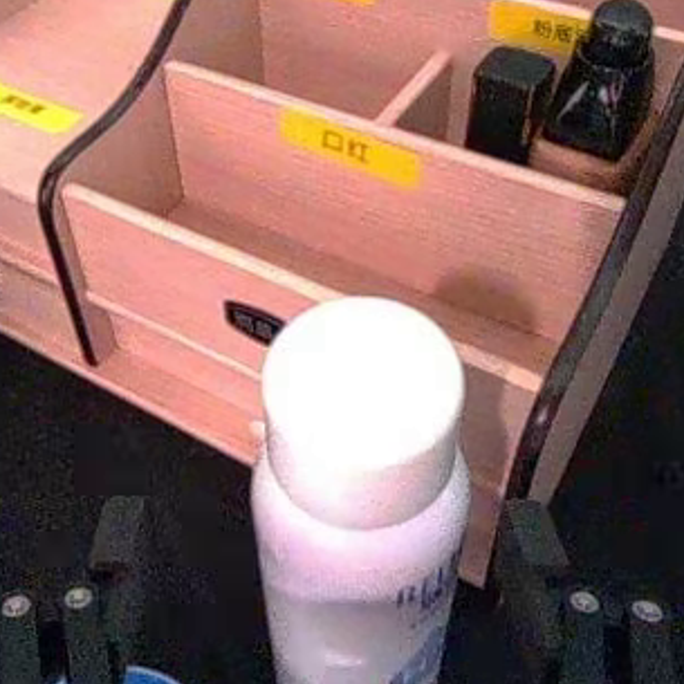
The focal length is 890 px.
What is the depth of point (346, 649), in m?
0.184
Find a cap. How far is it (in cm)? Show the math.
Pixel: (362, 368)
Edge pixels: (363, 299), (363, 528)
Size in pixels = 528 − 299 = 229 px
Real size ≈ 4.0 cm
Depth = focal length × real size ÷ size in pixels = 890 × 4.0 ÷ 229 = 15.5 cm
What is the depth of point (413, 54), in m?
0.318
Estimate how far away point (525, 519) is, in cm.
16.0
